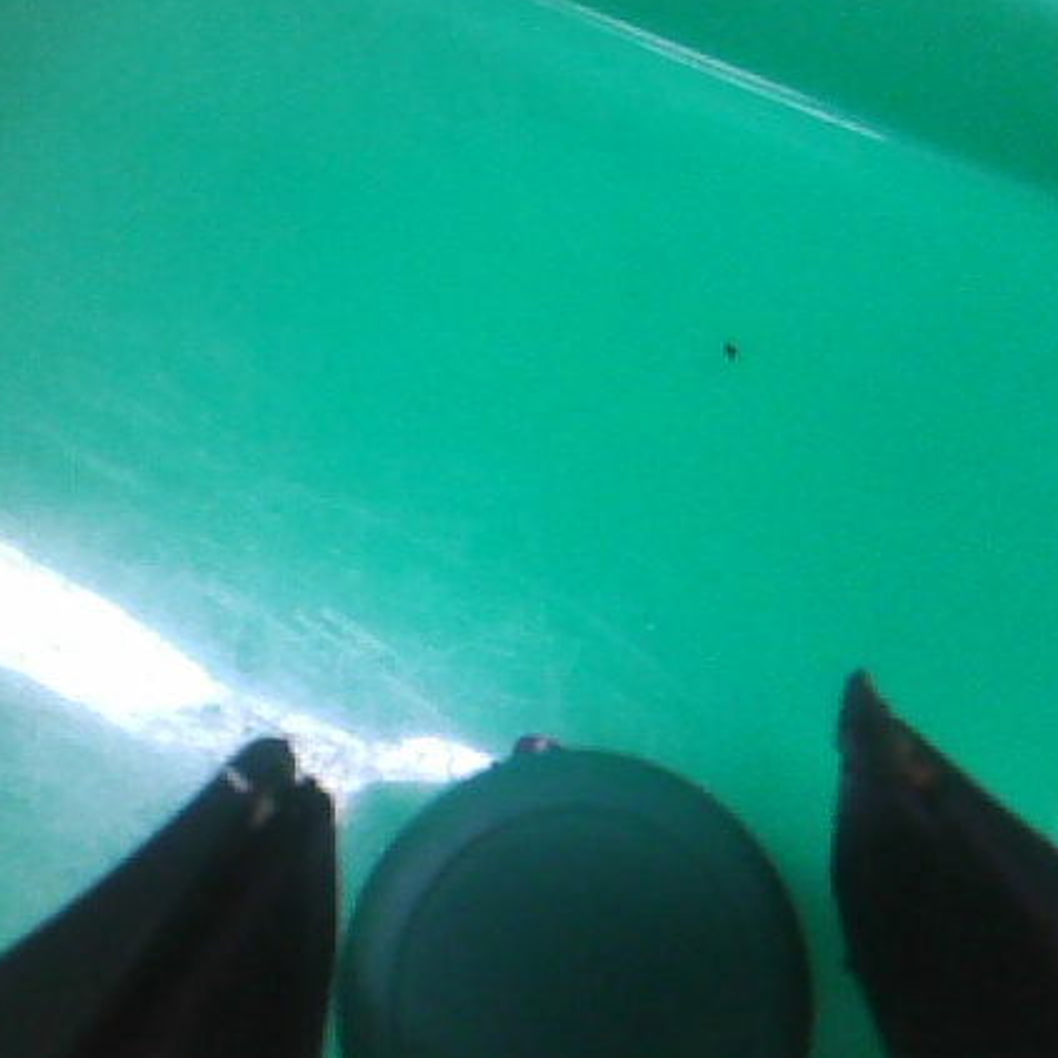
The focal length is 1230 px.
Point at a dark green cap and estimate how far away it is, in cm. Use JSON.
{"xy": [574, 939], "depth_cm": 10.2}
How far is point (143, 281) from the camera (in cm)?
19.9
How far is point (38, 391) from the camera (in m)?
0.193
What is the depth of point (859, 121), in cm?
21.3
